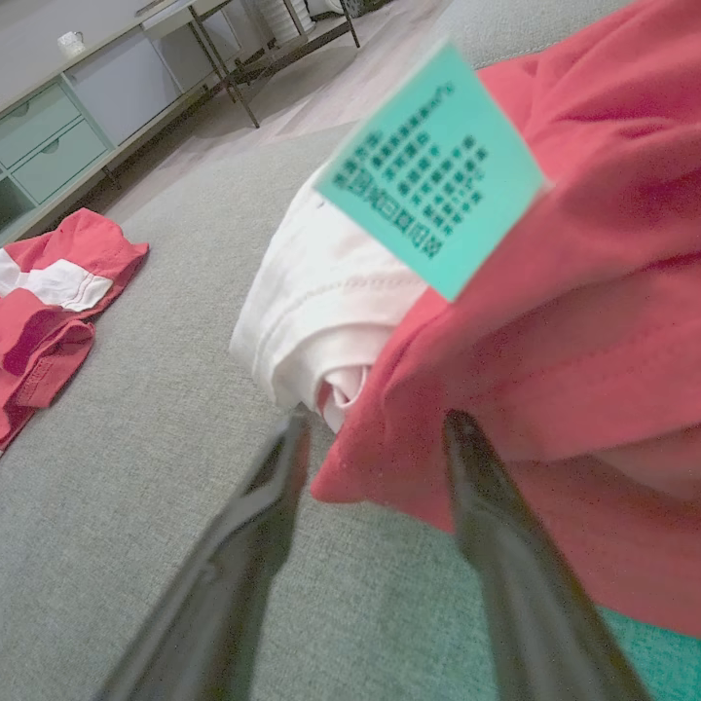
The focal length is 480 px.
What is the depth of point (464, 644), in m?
0.11
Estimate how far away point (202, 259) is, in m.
0.31
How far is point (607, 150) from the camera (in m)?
0.08
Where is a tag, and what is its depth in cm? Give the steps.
Location: (432, 195)
Endpoints: (381, 243), (496, 103)
Apparent size = √((496 - 381)² + (243 - 103)²) = 181 px
Actual size ≈ 2.6 cm
Depth = focal length · actual size / apparent size = 480 · 2.6 / 181 = 6.9 cm
